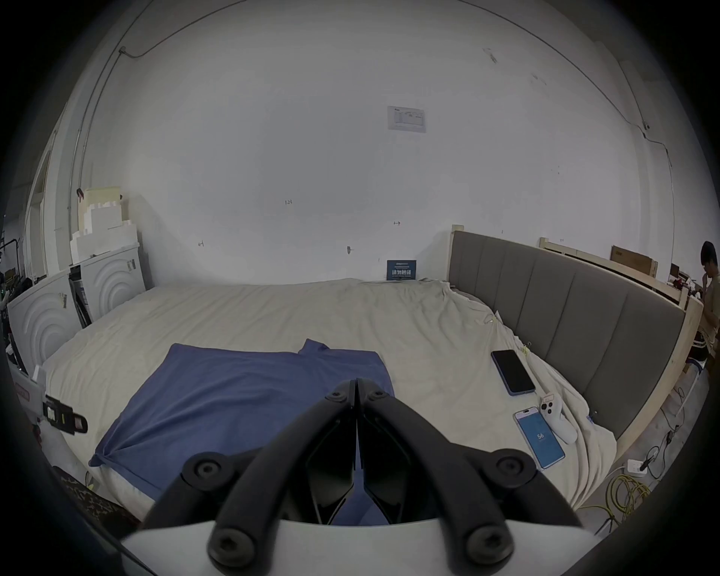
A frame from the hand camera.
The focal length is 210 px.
point <297, 409> z-depth = 384 millimetres
deeper object, point <293, 142> vs point <295, 347> = Point <293, 142>
point <280, 173> depth (from camera) = 1043 millimetres
spatial distance point <442, 156> to point <293, 142> = 869 millimetres
distance between point <499, 188> and point <364, 140> = 908 millimetres
point <364, 140> range from camera = 1007 millimetres
